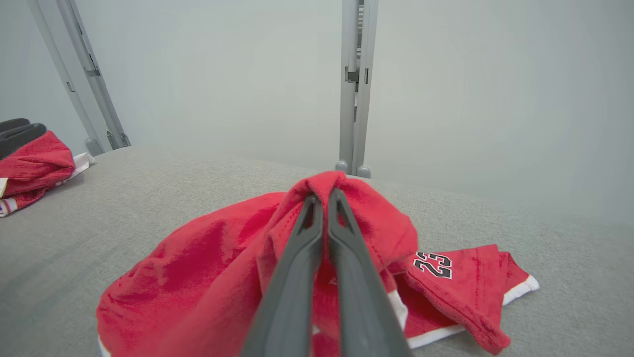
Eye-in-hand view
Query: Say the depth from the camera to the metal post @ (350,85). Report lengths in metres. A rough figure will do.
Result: roughly 0.64m
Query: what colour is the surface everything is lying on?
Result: it's a speckled grey.
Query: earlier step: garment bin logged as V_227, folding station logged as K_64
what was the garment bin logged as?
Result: the garment bin was logged as V_227.
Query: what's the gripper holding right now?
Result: it's pinching a piece of red fabric that looks like a jersey.
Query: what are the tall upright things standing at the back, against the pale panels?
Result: they look like metal posts or frame supports.
